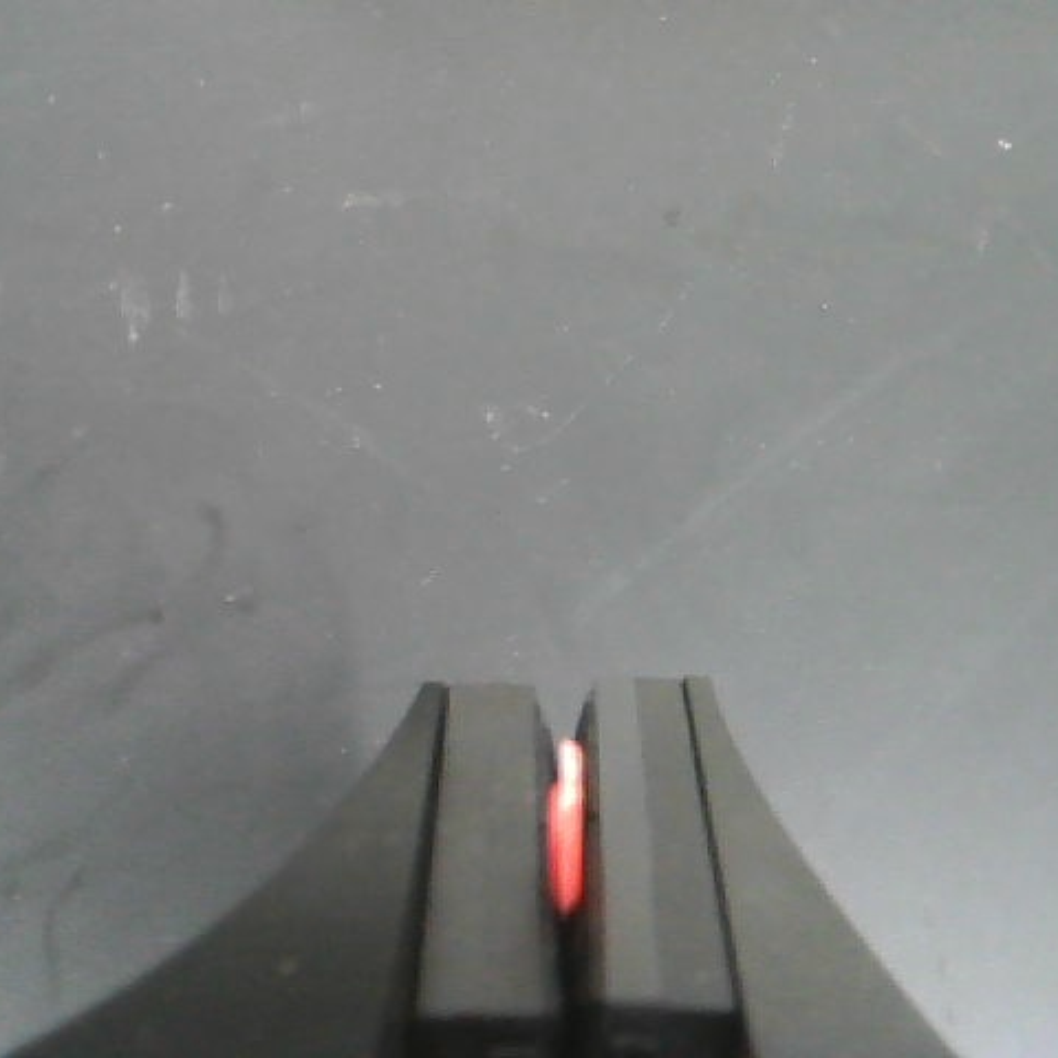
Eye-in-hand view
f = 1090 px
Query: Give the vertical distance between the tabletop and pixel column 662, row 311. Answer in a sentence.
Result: It's 0.0 in up.
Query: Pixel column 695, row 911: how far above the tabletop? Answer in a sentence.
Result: Its height is 5.4 in.
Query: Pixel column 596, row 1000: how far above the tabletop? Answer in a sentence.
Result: It's 5.6 in up.
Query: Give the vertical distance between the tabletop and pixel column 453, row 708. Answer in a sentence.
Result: Its height is 4.5 in.
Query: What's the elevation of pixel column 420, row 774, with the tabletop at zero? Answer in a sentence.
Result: Its height is 4.8 in.
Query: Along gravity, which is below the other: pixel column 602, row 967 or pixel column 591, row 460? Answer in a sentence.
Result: It's pixel column 591, row 460.
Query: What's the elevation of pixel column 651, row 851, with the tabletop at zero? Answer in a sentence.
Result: It's 5.2 in up.
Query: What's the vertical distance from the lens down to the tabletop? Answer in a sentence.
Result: The camera is at 8.6 in.
